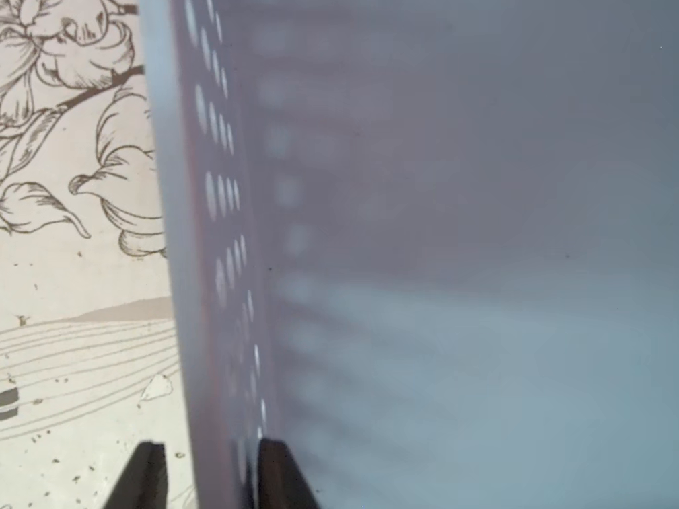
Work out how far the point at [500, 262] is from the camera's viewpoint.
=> about 16.4 cm
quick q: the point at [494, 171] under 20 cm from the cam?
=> yes
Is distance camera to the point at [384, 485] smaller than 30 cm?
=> yes
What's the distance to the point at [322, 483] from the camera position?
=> about 16.1 cm
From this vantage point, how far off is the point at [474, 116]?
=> about 15.9 cm
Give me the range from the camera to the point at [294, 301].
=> about 15.4 cm
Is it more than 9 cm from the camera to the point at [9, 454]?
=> yes
